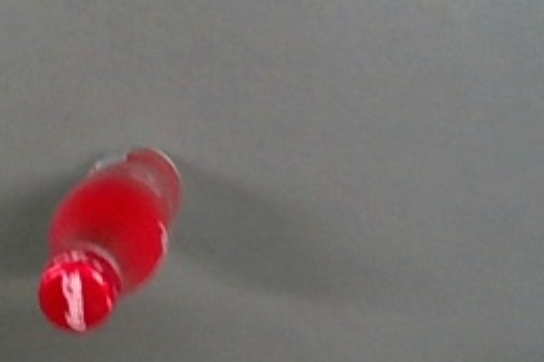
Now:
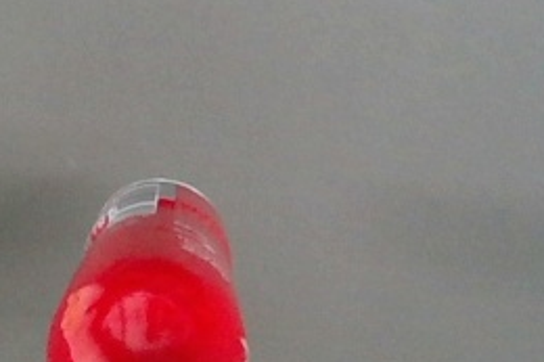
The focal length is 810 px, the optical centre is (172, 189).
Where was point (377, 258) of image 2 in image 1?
[423, 353]
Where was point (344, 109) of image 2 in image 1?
[386, 175]
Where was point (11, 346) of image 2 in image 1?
out of view
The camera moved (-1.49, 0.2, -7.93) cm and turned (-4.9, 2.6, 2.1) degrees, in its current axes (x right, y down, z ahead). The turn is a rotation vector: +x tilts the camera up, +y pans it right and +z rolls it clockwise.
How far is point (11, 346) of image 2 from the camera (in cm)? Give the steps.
Same point in image 1: out of view, so can't triangulate
Estimated depth ≈ 57.2 cm
